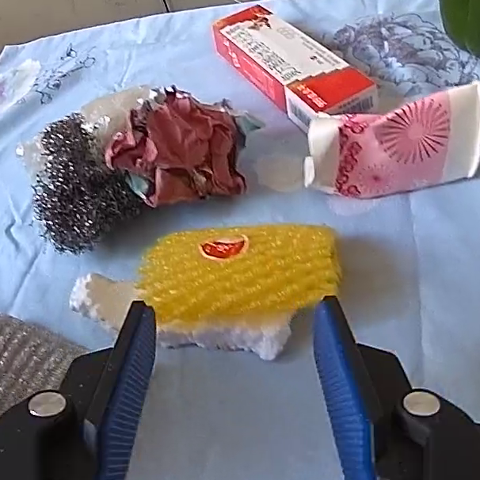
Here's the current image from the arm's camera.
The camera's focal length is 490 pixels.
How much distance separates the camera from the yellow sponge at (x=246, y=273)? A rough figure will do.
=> 183 mm
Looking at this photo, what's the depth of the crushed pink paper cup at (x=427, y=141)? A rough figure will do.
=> 205 mm
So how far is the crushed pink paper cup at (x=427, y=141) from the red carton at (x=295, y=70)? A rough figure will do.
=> 102 mm
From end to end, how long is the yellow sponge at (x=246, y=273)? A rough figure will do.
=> 82 mm
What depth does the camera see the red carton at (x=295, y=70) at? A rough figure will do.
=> 280 mm
